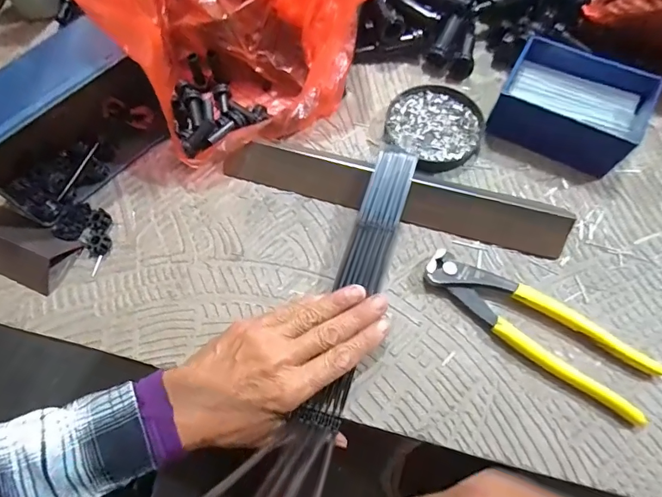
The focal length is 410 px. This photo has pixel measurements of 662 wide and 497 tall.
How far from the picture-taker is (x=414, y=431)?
0.284 m

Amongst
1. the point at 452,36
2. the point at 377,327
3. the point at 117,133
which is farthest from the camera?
the point at 452,36

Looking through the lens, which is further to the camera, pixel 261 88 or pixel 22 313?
pixel 261 88

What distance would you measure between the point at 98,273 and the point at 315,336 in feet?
0.619

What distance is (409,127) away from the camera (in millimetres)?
383

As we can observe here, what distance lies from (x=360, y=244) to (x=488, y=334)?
114 mm

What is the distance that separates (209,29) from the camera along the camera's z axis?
1.183 feet

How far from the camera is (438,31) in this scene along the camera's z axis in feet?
1.354

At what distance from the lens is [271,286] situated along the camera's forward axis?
1.063 ft

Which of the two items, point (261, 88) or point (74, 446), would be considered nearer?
point (74, 446)

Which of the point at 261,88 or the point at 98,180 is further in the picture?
the point at 261,88

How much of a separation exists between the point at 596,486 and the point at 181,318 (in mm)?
301

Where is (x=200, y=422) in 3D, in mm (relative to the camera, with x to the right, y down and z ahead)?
(-82, 109, 254)

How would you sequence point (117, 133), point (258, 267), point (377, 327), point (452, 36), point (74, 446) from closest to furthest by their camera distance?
point (74, 446) < point (377, 327) < point (258, 267) < point (117, 133) < point (452, 36)

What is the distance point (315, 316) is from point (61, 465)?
0.563ft

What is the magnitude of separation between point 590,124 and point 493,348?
19.5 cm

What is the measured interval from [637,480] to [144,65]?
442 mm

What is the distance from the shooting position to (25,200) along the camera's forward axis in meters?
0.325

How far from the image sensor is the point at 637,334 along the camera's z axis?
317 mm

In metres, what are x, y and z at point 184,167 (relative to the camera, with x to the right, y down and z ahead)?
(-0.135, -0.074, 0.369)

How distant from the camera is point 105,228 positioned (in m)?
0.337

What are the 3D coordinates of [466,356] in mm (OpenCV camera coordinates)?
(96, 78, 305)

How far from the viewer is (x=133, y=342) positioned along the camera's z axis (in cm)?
30.3
